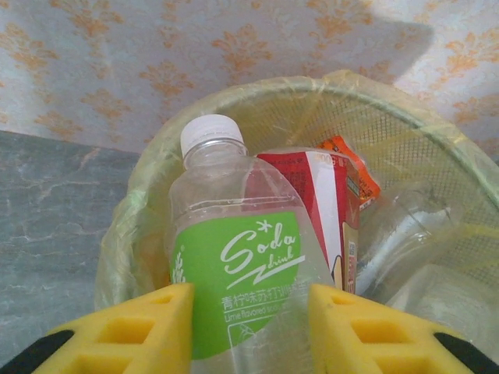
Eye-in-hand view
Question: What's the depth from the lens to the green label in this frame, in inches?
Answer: 4 inches.

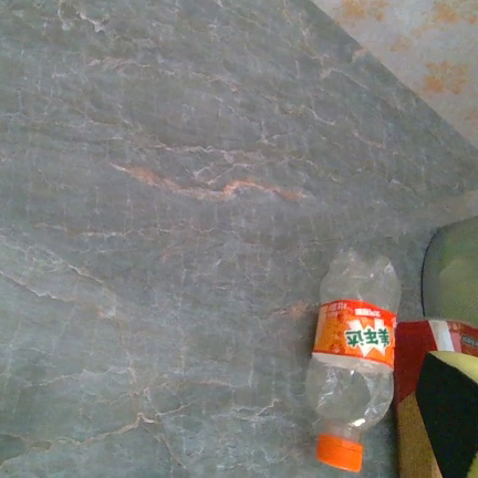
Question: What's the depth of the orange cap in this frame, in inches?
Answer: 12 inches.

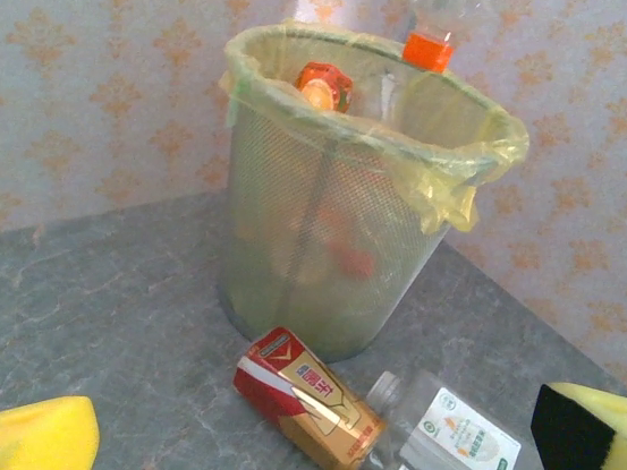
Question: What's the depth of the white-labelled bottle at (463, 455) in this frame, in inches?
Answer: 16 inches.

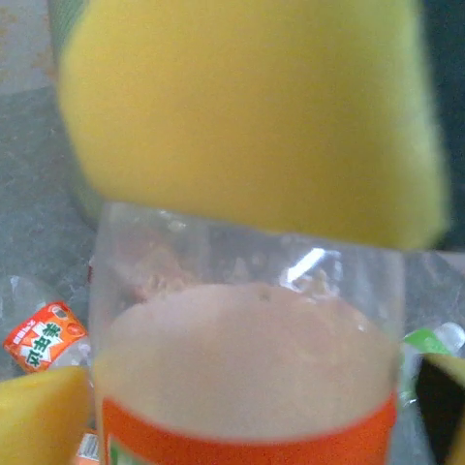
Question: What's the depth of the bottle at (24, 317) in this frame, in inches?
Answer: 12 inches.

